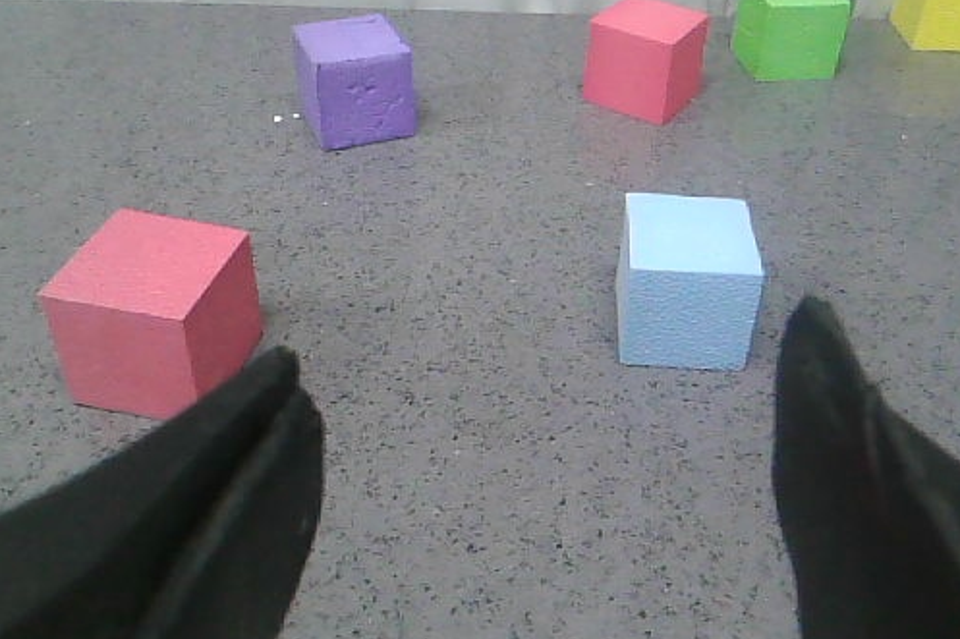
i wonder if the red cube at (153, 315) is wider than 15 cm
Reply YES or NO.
NO.
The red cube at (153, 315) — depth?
0.367 m.
